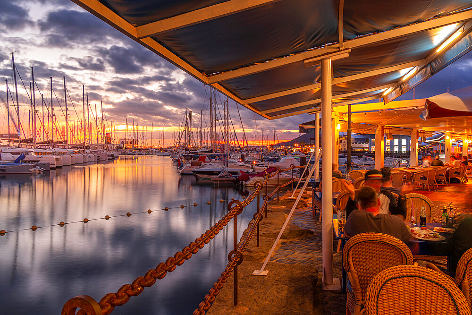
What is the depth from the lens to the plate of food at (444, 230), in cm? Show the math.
Edges: (433, 229), (454, 230)
True size parallel to the image plane ≈ 26.1 cm
Size in the image = √((454 - 433)² + (230 - 229)²) = 21 px
Focal length ≈ 300 px
Distance from the camera = focal length · true size / size in the image = 300 · 26.1 / 21 = 372.9 cm
